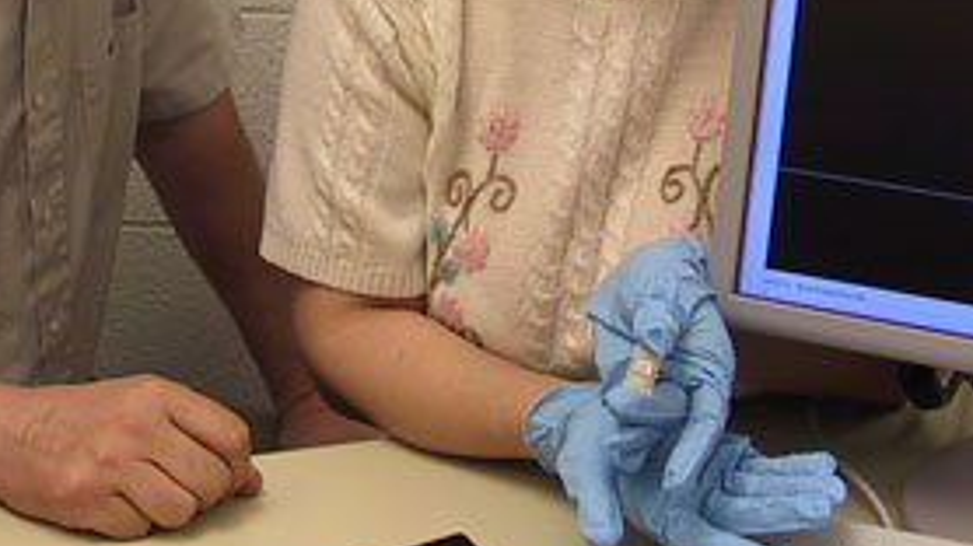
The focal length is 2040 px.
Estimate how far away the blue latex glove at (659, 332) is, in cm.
121.4
